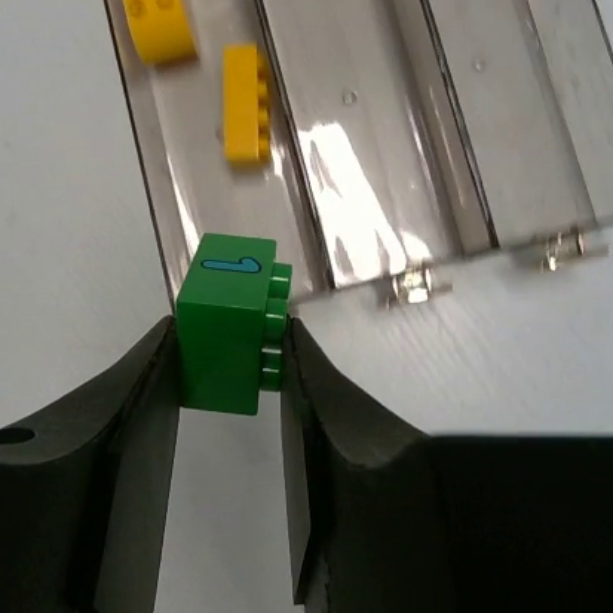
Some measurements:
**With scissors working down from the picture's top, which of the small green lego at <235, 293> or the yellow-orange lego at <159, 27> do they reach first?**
The yellow-orange lego

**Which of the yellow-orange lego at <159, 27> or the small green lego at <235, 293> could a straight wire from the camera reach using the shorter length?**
The small green lego

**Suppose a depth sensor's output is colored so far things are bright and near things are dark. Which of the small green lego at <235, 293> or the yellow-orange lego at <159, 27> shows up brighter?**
The yellow-orange lego

